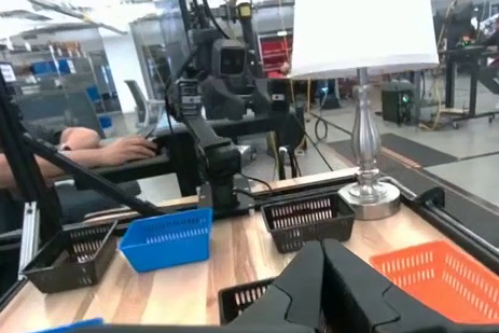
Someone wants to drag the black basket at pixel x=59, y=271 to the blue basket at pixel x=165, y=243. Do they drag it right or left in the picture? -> right
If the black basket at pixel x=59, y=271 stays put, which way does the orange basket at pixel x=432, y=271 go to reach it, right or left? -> left
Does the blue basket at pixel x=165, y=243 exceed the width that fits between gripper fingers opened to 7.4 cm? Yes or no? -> yes
